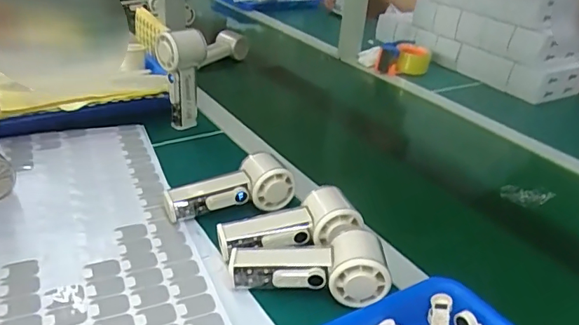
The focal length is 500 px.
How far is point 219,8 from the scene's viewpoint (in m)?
1.756

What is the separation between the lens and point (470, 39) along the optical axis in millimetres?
1143

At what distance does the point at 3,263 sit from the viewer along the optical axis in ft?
1.639

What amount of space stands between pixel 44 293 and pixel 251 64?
77.3cm

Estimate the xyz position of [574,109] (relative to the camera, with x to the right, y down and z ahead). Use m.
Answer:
(0.584, -0.108, 1.015)

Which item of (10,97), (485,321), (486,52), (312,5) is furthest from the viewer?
(312,5)

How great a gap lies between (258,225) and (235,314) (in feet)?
0.330

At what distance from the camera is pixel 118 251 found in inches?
20.77

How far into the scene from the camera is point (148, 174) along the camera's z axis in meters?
0.665

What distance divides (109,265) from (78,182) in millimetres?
177

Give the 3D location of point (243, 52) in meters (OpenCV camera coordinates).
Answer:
(-0.106, -0.253, 1.142)

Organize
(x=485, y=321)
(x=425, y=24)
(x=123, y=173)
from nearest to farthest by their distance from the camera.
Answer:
(x=485, y=321) → (x=123, y=173) → (x=425, y=24)

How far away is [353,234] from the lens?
504 millimetres

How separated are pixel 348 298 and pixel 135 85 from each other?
1.649 feet

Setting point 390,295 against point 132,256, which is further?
point 132,256

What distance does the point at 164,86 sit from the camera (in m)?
0.818

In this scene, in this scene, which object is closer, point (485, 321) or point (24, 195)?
point (485, 321)

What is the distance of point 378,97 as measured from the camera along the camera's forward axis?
45.29 inches

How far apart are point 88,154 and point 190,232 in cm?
23.4

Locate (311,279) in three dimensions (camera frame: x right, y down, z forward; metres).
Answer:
(0.021, 0.113, 0.478)

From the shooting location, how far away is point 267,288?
49.0cm

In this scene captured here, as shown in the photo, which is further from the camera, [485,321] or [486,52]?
[486,52]

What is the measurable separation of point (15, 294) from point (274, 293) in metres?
0.244
